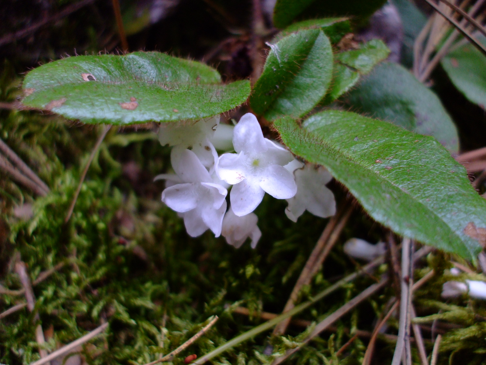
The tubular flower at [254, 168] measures 1.4 centimeters across.
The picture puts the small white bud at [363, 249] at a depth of 8.3 centimeters.
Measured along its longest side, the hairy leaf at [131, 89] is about 3.4 centimeters.
